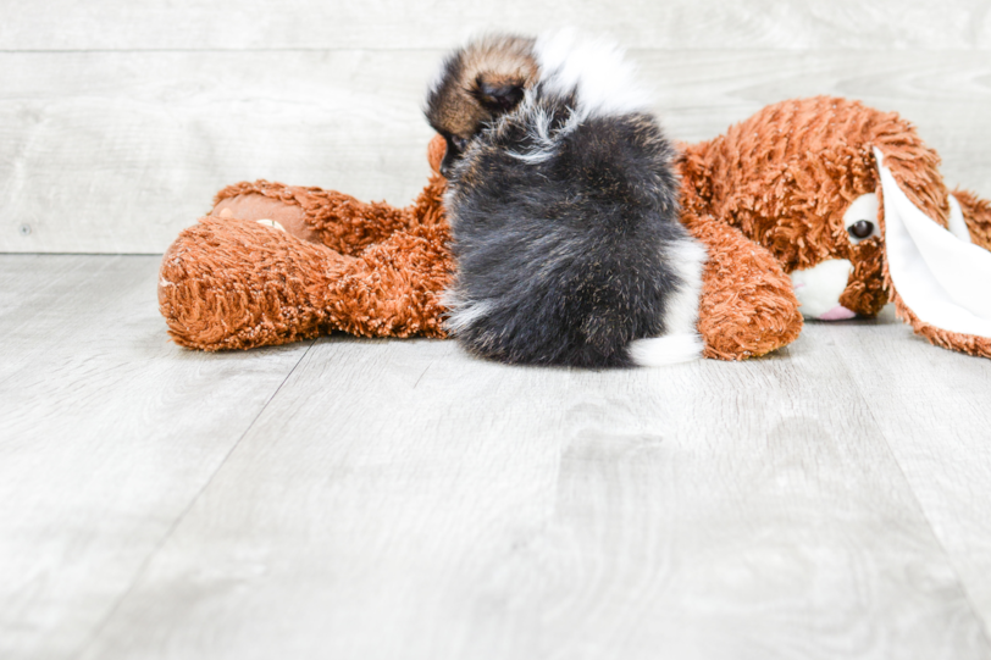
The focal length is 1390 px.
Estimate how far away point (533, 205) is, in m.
0.68
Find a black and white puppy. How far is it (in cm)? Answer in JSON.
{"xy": [562, 209], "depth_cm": 67.6}
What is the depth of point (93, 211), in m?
0.92
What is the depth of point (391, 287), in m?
0.72
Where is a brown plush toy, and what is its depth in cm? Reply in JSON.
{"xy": [730, 208], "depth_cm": 75.7}
